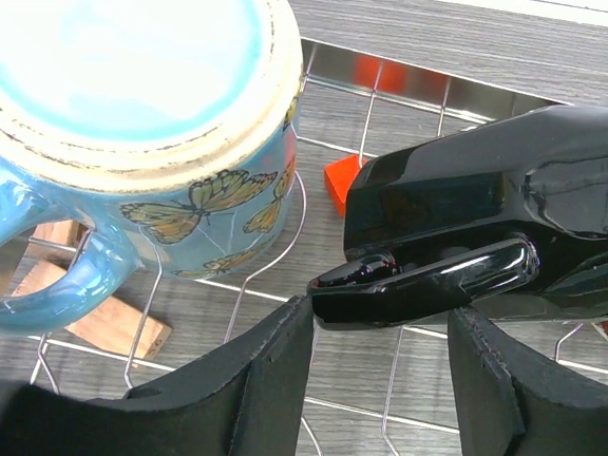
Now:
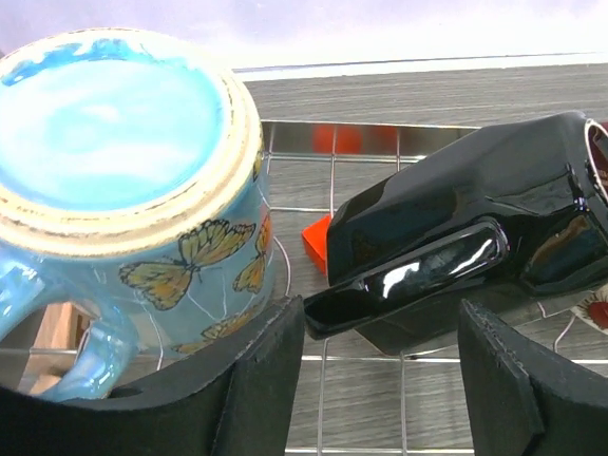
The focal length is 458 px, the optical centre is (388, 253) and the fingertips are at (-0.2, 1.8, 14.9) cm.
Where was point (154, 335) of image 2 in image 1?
[153, 254]
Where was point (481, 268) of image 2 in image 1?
[505, 287]
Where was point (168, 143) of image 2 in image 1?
[193, 75]
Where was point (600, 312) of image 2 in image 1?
out of view
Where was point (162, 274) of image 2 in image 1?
[167, 216]
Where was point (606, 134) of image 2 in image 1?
out of view
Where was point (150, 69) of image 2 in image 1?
out of view
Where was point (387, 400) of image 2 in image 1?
[378, 355]
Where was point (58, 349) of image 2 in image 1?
[57, 244]
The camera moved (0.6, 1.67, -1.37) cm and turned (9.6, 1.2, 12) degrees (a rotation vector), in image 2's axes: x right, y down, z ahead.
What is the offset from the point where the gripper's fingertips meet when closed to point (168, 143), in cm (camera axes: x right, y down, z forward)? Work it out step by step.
Match in image 1: (193, 75)
Lens distortion: small
Without the rotation = (193, 75) rotated by (-9.6, -1.2, -12) degrees = (166, 200)
Shift in y = 200 − 143 = 57 px
Pixels from centre = 200 − 253 = -53 px
Depth = (focal length × move down − pixels from centre × move ahead) / shift = (458 × 1.67 − (-53) × (-1.37)) / 57 = (764.86 − 72.61) / 57 = 692.25 / 57 = 12.1 cm
Right of the camera = (x − centre x) × depth / focal length = (168 − 388) × 12.1 / 458 = -5.8 cm
Down from the camera = (y − centre y) × depth / focal length = (143 − 253) × 12.1 / 458 = -2.9 cm
Offset = (right, down, depth) − fingertips = (-5.8, -2.9, 12.1) − (-0.2, 1.8, 14.9) = (-5.6, -4.7, -2.8) cm
Between the fingers? no
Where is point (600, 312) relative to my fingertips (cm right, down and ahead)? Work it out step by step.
Match in image 1: out of view, so can't triangulate
Depth by eye ≈ 21.5 cm
Right of the camera = (x − centre x) × depth / focal length = (600 − 388) × 21.5 / 458 = 10.0 cm
Down from the camera = (y − centre y) × depth / focal length = (312 − 253) × 21.5 / 458 = 2.8 cm
Offset = (right, down, depth) − fingertips = (10.0, 2.8, 21.5) − (-0.2, 1.8, 14.9) = (10.2, 1.0, 6.6) cm
Between the fingers? no
